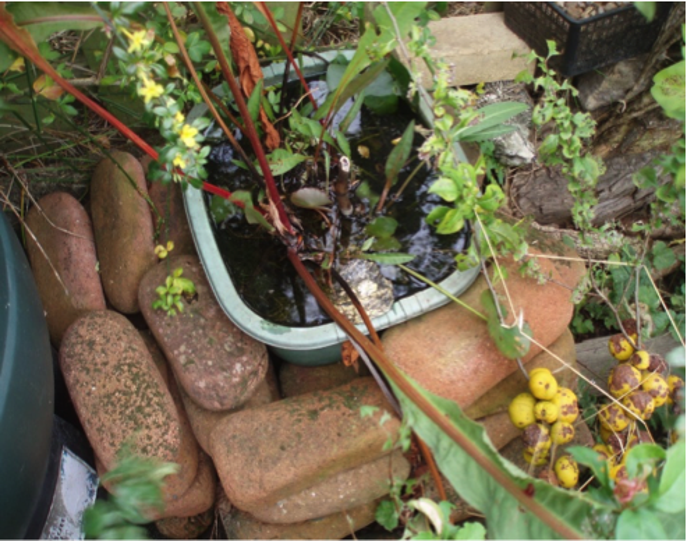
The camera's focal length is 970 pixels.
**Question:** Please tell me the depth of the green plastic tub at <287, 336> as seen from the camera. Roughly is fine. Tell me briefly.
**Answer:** 114 cm, roughly.

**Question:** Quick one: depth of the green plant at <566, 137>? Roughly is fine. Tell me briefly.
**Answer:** About 118 cm from the camera.

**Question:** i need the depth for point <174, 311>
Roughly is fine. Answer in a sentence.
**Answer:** The depth is 123 cm.

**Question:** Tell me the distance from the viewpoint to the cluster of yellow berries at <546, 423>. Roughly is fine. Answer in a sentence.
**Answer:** The camera is 114 cm from the cluster of yellow berries at <546, 423>.

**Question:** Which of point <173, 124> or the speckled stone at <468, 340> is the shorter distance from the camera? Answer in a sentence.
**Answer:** The nearer one is point <173, 124>.

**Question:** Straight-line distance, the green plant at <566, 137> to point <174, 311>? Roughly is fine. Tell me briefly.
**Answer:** Around 53 cm.

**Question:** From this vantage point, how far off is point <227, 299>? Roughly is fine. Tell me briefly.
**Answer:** About 117 cm.

